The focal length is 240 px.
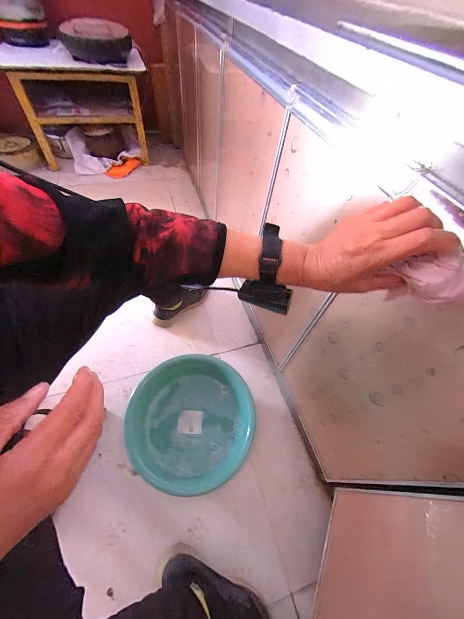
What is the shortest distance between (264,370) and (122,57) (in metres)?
1.82

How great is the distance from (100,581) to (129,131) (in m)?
2.02

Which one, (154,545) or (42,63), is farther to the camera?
(42,63)

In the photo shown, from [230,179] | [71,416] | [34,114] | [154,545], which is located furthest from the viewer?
[34,114]

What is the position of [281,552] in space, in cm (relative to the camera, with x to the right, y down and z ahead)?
(12.2, 59.3, 61.0)

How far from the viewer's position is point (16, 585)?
0.30 m

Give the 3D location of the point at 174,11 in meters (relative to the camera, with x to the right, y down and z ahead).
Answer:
(-0.247, -1.286, 1.025)

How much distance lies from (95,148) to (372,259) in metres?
1.92

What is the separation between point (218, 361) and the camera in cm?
75.6

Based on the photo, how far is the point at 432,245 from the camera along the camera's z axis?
0.21 meters

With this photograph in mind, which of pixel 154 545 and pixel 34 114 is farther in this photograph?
pixel 34 114

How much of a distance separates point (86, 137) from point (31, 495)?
1.93 meters

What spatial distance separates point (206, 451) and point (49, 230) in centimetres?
67.8

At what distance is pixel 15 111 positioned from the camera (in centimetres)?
129.1

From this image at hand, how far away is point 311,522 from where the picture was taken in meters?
0.65

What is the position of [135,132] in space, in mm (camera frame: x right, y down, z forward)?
(-615, -1136, 1533)

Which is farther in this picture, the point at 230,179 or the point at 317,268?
the point at 230,179

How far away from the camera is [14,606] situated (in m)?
0.28

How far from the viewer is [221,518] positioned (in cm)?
63.3

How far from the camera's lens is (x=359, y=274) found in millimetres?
247

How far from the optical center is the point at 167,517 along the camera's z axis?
62.6cm

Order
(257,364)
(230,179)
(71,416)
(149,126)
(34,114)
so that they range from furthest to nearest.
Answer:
(149,126) → (34,114) → (257,364) → (230,179) → (71,416)

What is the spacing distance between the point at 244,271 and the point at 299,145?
302 millimetres
